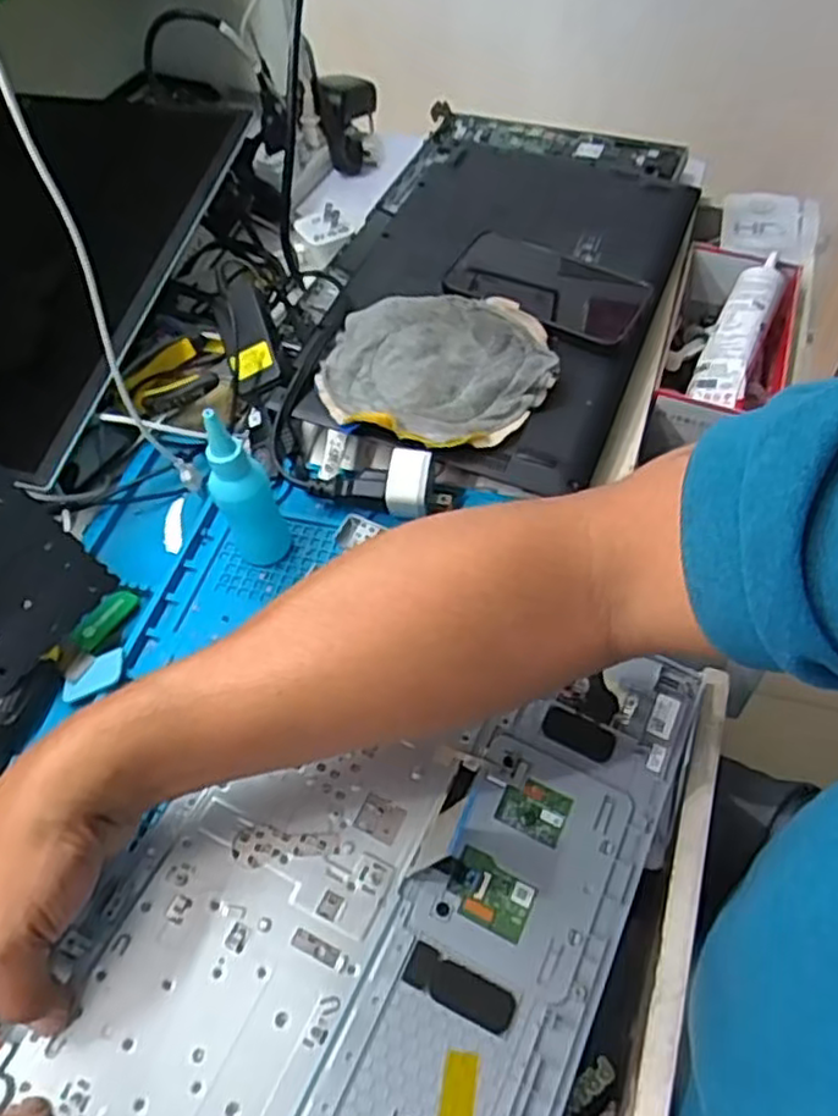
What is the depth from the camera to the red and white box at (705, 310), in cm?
64.9
